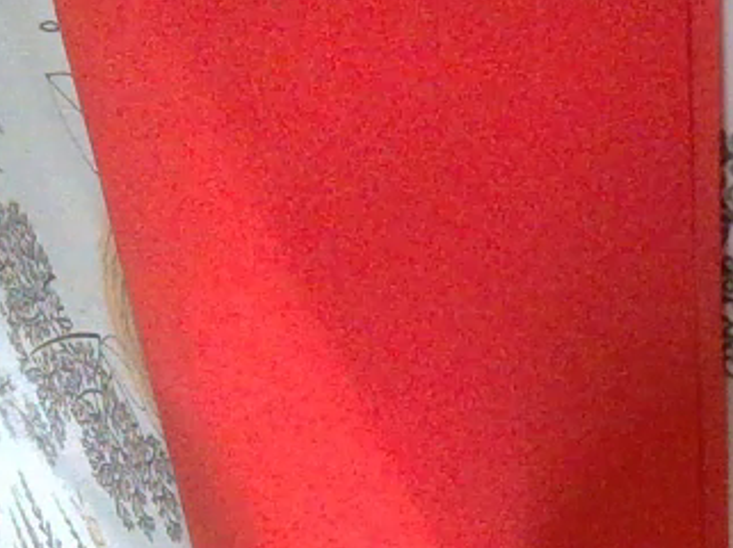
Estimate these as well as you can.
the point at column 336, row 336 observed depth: 10.0 cm
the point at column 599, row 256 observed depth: 6.5 cm
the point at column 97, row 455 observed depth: 19.4 cm
